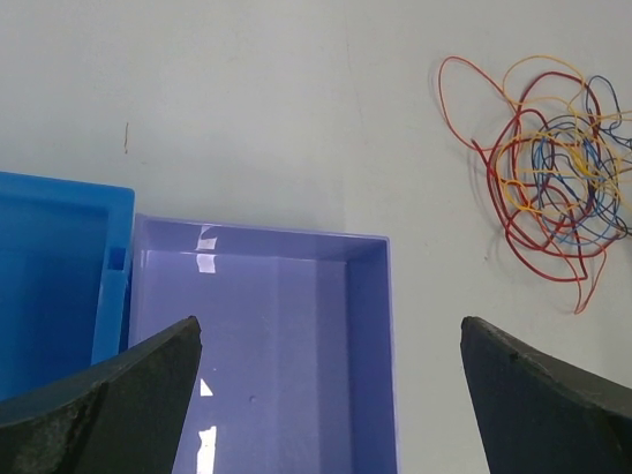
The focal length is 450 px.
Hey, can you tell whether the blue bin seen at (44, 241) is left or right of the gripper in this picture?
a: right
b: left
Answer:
b
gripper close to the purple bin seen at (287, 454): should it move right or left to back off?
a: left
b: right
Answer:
b
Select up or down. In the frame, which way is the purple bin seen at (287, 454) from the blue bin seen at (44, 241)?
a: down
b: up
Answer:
a
